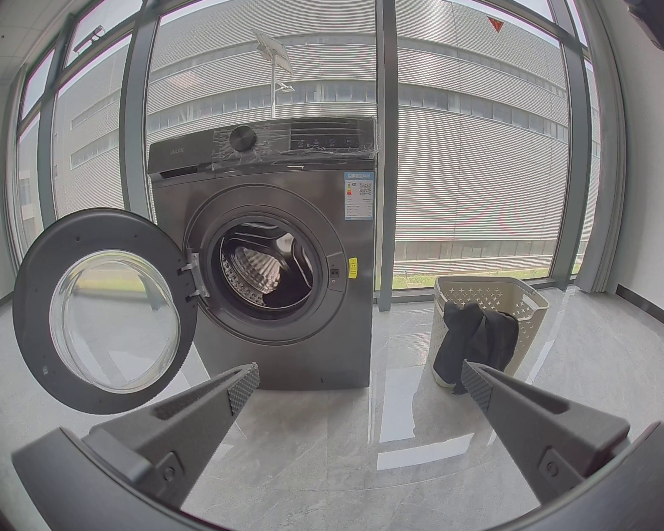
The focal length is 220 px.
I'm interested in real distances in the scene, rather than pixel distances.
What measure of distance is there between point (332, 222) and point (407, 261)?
0.866m

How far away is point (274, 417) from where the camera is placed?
0.626 m

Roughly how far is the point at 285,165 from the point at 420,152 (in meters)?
0.864

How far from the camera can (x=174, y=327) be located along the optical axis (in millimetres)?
425

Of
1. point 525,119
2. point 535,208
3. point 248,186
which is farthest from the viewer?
point 535,208

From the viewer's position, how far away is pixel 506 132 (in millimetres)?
902

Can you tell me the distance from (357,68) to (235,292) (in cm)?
115.7

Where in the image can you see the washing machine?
(289, 271)

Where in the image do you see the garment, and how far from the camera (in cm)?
(472, 342), 49.4 cm

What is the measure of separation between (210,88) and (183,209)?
0.961 m

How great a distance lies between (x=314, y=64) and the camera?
0.839 m

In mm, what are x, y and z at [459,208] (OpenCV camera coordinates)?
(730, -330, 1095)

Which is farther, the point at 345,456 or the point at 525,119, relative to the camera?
the point at 525,119

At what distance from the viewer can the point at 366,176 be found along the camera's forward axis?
0.453 m

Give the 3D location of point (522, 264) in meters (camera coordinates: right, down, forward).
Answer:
(1.384, 0.005, 1.236)

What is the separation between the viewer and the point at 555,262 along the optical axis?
118.1cm

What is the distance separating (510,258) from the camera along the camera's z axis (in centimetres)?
121.8

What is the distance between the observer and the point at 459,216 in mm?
1113

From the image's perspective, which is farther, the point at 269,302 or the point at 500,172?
the point at 500,172
